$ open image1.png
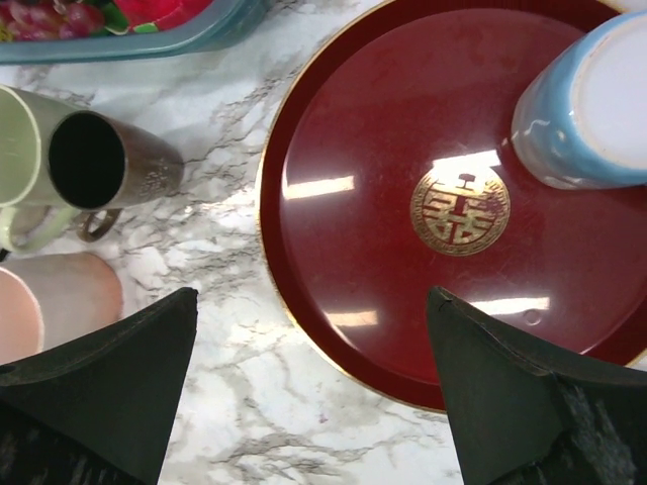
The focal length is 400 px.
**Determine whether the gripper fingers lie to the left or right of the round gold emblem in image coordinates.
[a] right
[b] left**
b

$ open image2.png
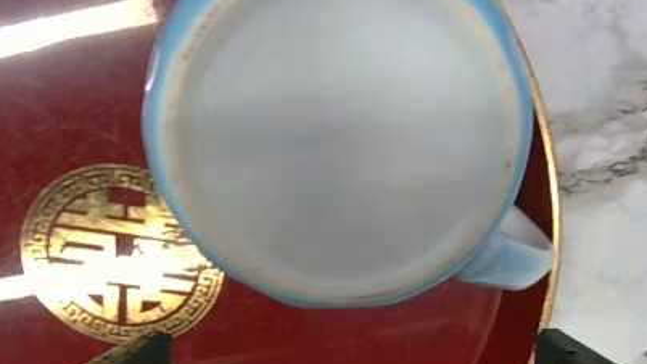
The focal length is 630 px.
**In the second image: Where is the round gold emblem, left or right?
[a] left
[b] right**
a

